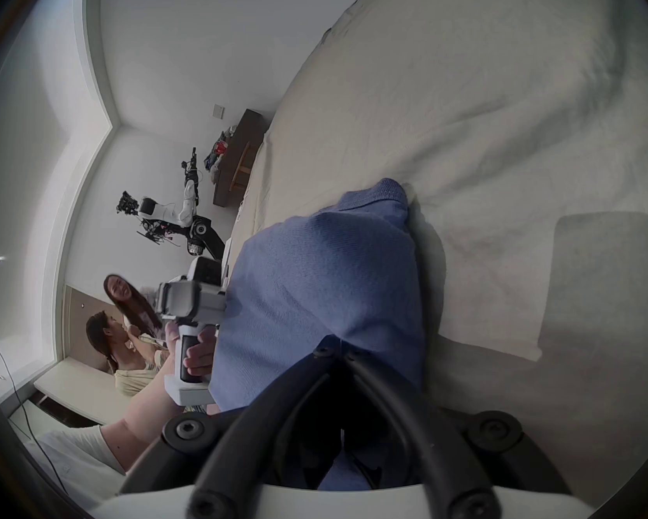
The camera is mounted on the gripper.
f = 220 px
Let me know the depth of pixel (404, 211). 10.8 centimetres
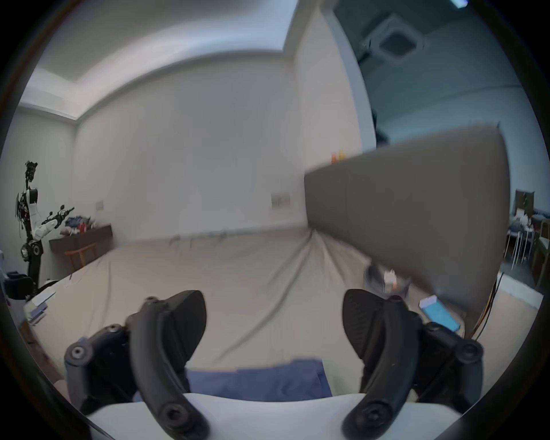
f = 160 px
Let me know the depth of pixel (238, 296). 54.4 centimetres
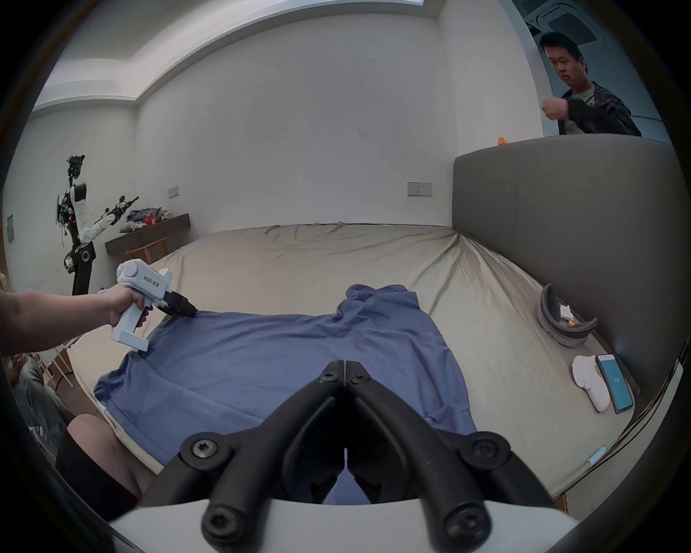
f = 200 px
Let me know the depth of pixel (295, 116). 111.8 centimetres
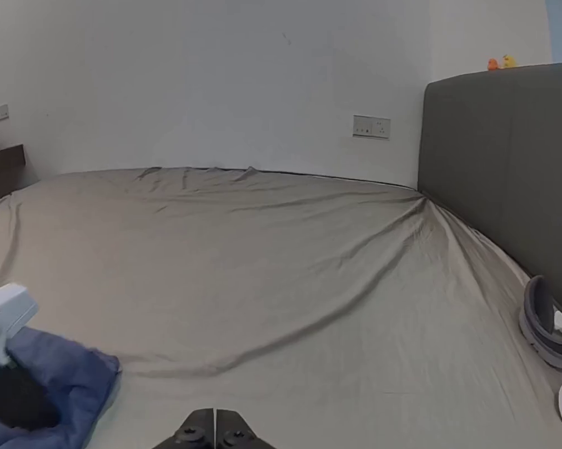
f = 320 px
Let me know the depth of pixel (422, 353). 37.2 centimetres
